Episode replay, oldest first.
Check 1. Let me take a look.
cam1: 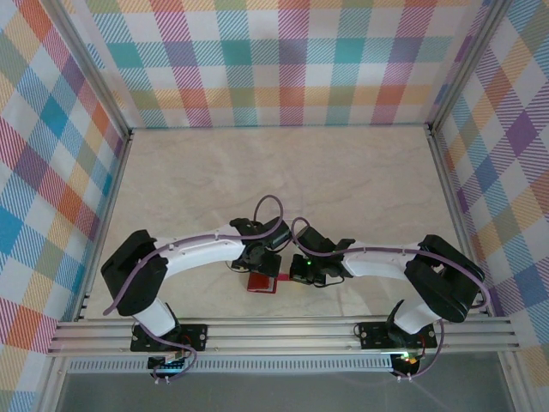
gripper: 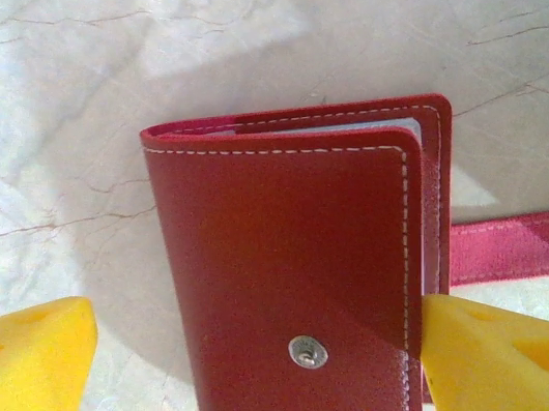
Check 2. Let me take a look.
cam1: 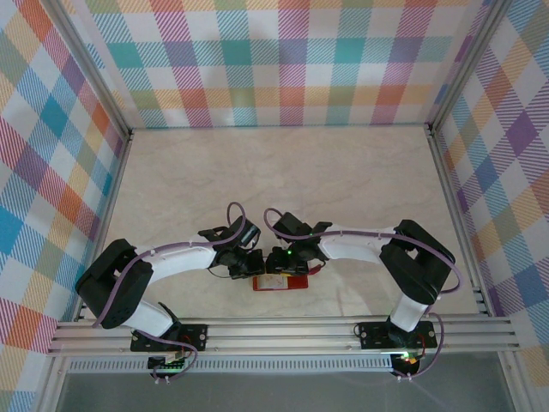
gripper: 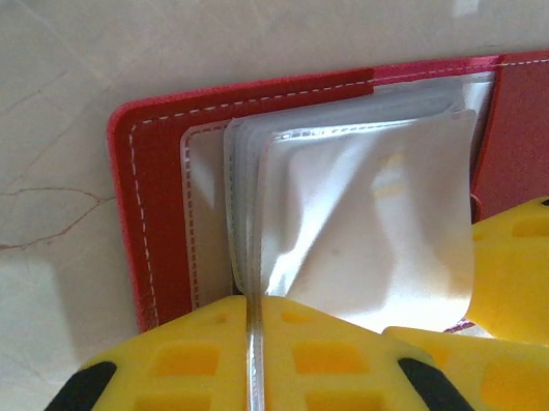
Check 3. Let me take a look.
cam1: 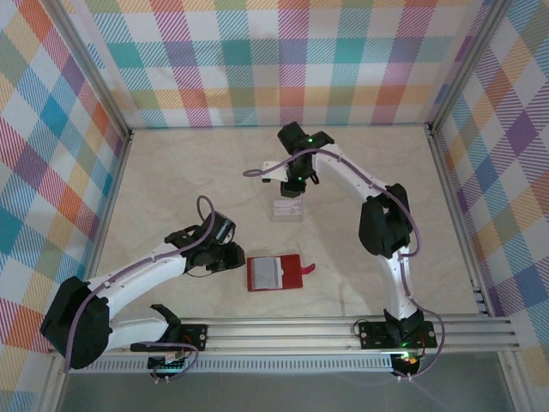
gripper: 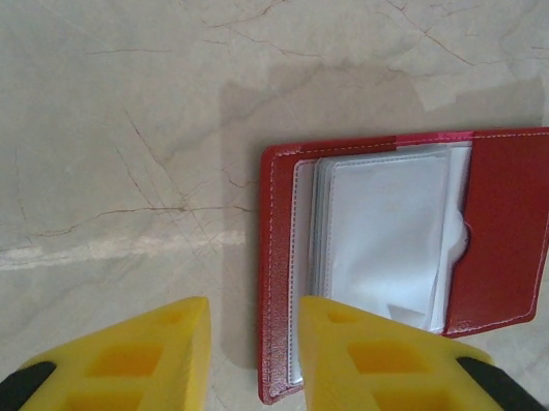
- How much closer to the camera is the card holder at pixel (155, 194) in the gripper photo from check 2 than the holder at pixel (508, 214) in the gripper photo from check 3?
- 11.3 centimeters
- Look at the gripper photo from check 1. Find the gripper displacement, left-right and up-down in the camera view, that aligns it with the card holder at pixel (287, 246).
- Right: 0.7 centimeters and up: 1.8 centimeters
